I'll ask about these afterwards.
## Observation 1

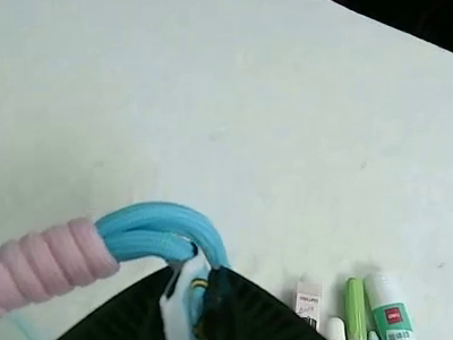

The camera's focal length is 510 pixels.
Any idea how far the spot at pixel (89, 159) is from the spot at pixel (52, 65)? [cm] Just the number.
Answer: 9.9
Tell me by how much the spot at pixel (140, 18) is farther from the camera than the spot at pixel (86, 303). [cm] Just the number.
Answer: 14.0
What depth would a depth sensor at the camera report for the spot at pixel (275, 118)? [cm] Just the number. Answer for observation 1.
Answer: 40.3
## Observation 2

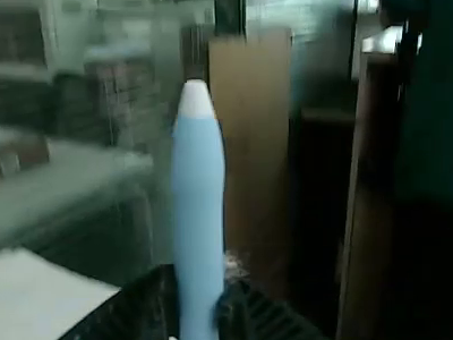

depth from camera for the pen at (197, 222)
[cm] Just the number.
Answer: 12.0
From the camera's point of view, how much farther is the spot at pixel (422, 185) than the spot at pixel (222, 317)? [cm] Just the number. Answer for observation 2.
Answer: 84.8
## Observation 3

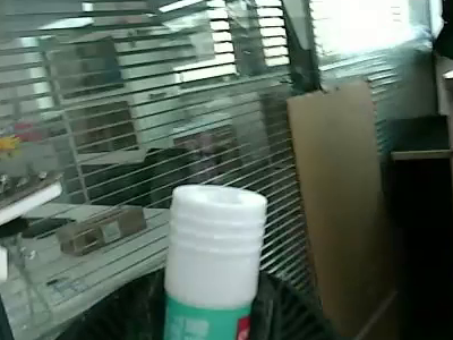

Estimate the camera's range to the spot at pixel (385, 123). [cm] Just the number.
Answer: 166.2
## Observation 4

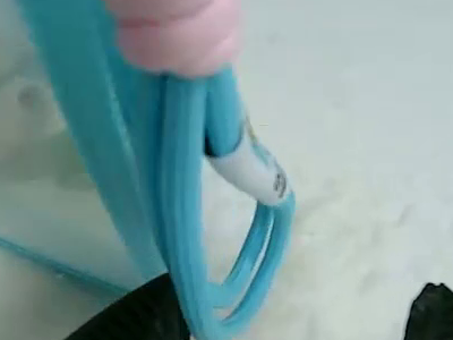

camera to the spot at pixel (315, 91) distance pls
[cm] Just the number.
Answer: 25.4
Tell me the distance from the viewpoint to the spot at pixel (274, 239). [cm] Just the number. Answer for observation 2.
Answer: 154.2
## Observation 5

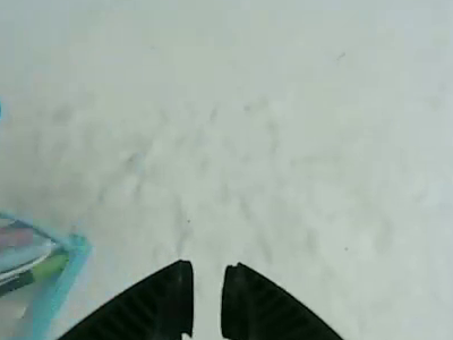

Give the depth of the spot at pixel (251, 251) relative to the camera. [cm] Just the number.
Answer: 30.5
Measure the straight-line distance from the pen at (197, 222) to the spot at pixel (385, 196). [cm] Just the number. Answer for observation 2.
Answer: 116.3
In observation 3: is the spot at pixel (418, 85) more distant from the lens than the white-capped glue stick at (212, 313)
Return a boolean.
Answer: true
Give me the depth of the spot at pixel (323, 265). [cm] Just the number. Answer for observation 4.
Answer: 20.0
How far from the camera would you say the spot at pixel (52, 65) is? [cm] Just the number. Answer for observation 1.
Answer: 41.9
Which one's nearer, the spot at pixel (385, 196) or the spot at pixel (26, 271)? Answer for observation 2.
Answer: spot at pixel (26, 271)
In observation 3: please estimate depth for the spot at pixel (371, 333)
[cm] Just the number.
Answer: 142.0
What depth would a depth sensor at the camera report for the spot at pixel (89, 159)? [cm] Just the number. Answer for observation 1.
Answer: 37.1
